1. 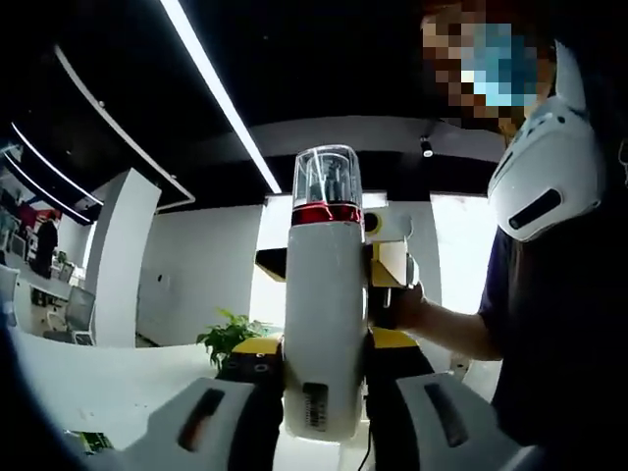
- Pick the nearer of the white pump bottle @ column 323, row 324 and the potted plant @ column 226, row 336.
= white pump bottle
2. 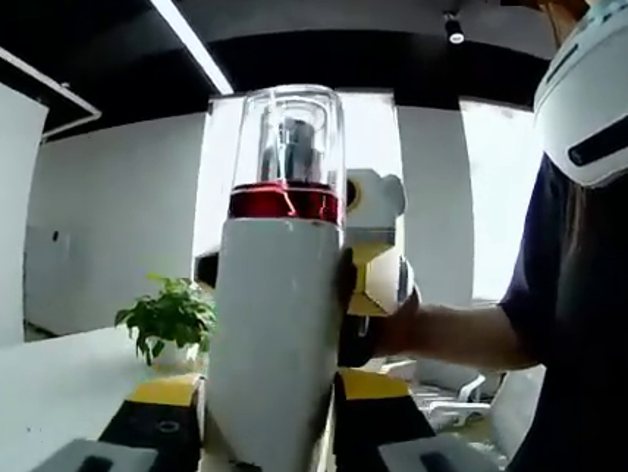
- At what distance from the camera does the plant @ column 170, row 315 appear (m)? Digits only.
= 0.94
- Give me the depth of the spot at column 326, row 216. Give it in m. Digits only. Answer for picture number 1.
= 0.09
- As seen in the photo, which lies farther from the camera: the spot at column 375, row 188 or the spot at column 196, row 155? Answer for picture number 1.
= spot at column 375, row 188
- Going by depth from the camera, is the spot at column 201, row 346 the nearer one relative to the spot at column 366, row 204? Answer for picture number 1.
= yes
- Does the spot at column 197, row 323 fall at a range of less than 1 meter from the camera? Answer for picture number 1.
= no
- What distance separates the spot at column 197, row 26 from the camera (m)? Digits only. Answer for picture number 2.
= 1.76
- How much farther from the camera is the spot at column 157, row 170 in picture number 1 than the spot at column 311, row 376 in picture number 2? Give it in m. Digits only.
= 2.07
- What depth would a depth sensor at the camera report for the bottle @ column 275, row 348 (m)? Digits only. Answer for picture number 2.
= 0.08
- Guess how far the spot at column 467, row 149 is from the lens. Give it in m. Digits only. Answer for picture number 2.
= 2.50
